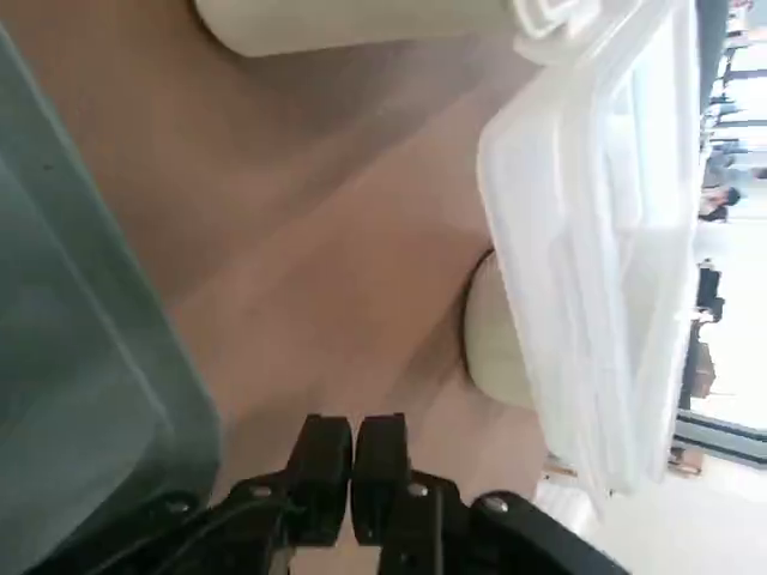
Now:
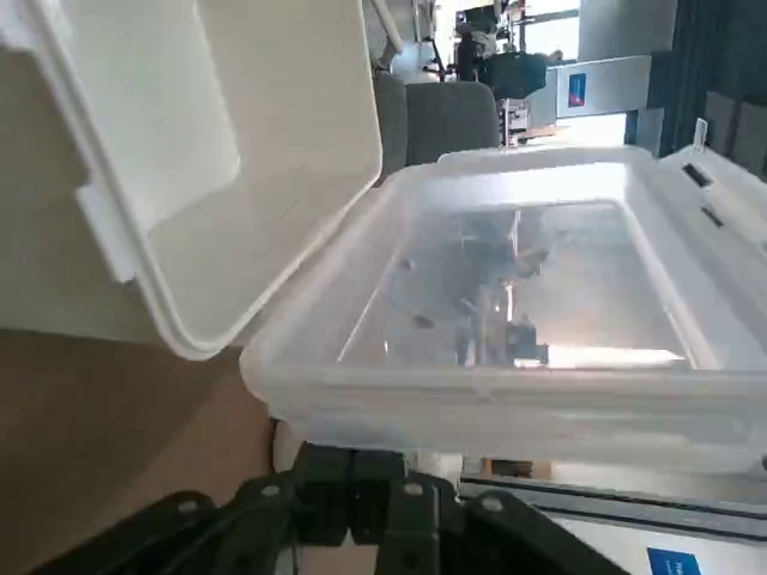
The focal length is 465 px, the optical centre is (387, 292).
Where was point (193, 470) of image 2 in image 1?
[396, 306]
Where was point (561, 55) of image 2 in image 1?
out of view
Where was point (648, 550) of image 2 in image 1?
out of view
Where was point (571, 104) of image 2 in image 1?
out of view
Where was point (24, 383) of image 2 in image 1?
[265, 148]
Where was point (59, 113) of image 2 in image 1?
moved
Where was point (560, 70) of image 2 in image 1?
out of view
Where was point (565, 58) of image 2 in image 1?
out of view
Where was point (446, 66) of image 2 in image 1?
out of view
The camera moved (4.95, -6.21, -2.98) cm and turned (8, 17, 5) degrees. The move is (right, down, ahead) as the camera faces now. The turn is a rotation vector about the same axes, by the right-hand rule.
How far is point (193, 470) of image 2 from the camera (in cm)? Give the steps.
Same point in image 1: (396, 306)
Lens distortion: small
Without the rotation = (396, 306) rotated by (-8, -17, -5) degrees = (258, 379)
Disparity in y = 379 - 470 = -91 px
Pixels from centre = 379 - 292 = 87 px
Depth = (focal length * move down - pixels from centre * move ahead) / disparity = (465 * (-6.21) - 87 * (-2.98)) / (-91) = (-2887.65 - (-259.26)) / (-91) = -2628.39 / (-91) = 28.9 cm
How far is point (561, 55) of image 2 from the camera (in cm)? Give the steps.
Same point in image 1: out of view, so can't triangulate
Depth ~ 490.7 cm
